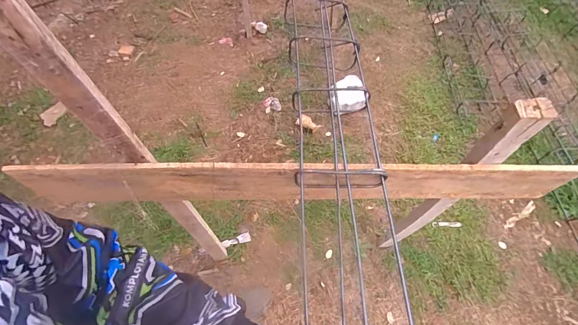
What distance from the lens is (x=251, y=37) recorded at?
2.13 metres

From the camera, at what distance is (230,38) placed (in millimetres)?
2118

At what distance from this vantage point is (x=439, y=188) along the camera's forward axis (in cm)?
78.6

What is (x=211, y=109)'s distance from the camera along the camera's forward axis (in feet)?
6.13

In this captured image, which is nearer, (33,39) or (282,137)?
(33,39)

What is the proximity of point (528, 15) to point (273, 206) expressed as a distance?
2021mm

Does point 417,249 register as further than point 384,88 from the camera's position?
No

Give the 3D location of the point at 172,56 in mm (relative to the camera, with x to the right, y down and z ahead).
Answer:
(-715, -646, 2009)

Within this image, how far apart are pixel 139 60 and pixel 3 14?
5.660 feet

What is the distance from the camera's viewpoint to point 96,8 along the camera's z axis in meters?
2.27

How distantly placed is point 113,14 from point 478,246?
260.7 centimetres

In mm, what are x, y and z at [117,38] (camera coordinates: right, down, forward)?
(-1101, -795, 2107)

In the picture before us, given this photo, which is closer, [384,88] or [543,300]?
[543,300]

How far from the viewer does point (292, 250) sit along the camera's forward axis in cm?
142.3

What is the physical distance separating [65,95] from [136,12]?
79.84 inches

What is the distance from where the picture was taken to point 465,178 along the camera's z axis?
0.73 m

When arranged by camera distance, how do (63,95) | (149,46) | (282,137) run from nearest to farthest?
1. (63,95)
2. (282,137)
3. (149,46)

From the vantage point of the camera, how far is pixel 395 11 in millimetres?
2290

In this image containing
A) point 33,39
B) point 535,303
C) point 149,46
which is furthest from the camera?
point 149,46

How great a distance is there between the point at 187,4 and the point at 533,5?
239.5cm

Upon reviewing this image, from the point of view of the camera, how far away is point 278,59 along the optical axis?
2.04 metres

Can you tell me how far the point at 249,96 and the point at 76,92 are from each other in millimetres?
1400

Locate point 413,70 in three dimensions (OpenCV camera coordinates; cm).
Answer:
(74.7, -55.4, 199.7)
